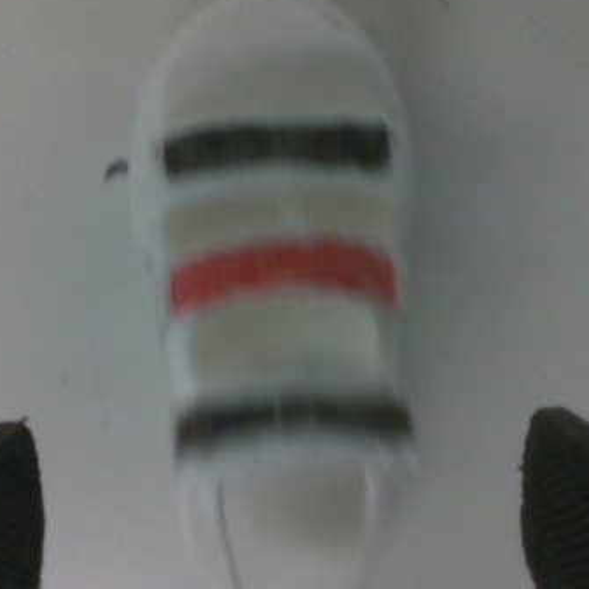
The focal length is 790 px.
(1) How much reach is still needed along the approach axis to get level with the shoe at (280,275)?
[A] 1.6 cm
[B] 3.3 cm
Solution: [B]
